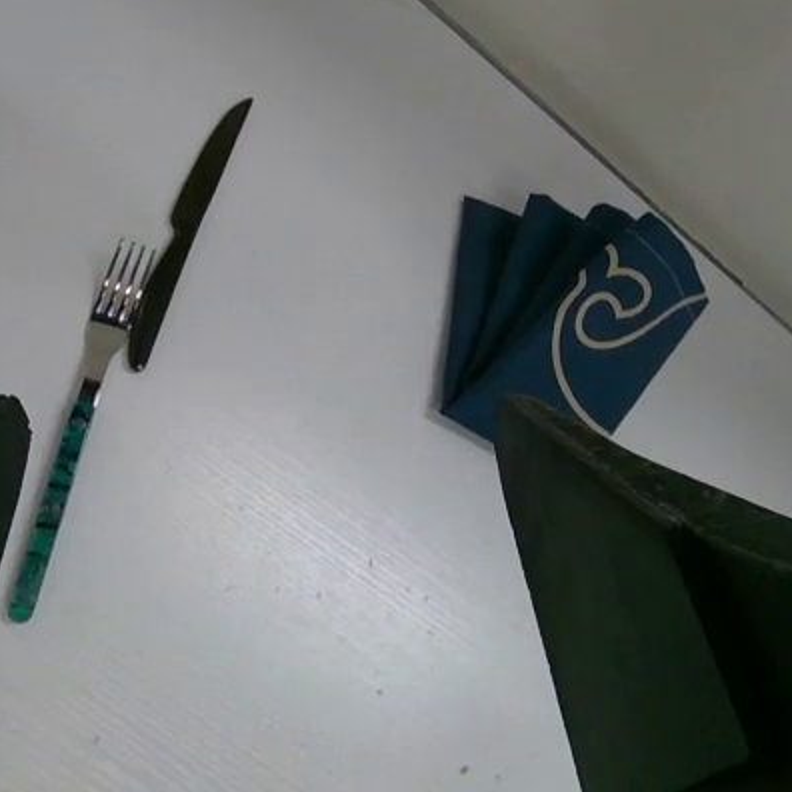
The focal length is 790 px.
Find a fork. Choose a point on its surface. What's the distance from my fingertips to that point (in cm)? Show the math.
Where the fingertips would meet: at (258, 411), depth ~ 14.9 cm
Fork: at (117, 299), depth ~ 45.9 cm
Forward = object depth - fingertip depth = 45.9 - 14.9 = 31.0 cm
Right of the fingertips ~ -9.5 cm
Down from the fingertips ~ -3.2 cm
Straight-line distance = sqrt(forward**2 + right**2 + down**2) = sqrt(31.0**2 + (-9.5)**2 + (-3.2)**2) = 32.6 cm
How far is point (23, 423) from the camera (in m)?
0.151
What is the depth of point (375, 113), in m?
0.584
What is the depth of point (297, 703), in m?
0.432
